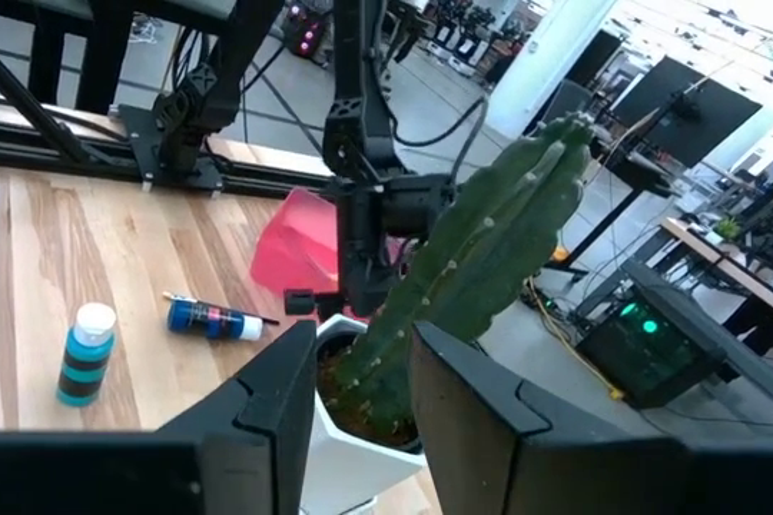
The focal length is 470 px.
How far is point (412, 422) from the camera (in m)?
0.366
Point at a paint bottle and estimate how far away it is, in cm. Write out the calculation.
Location: (92, 335)
Edges: (66, 348), (108, 361)
Span in pixels = sqrt((108 - 66)^2 + (361 - 348)^2) = 44 px
Actual span ≈ 3.3 cm
Distance from the camera = focal length * actual span / span in pixels = 470 * 3.3 / 44 = 35.2 cm
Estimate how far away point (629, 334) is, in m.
2.674
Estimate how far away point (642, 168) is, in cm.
281.8
